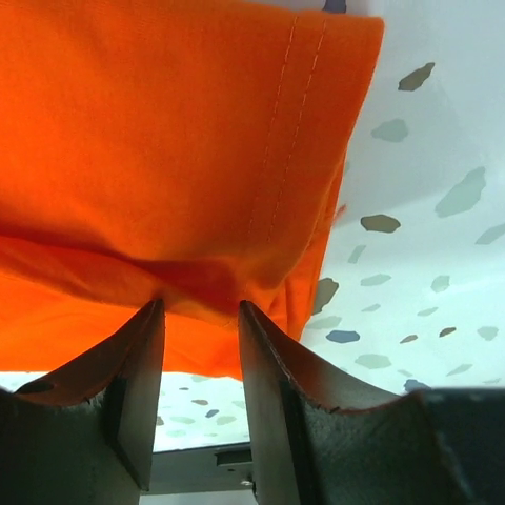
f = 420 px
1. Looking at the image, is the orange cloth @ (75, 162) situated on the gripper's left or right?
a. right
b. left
b
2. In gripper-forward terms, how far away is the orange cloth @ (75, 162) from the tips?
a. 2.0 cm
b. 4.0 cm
a
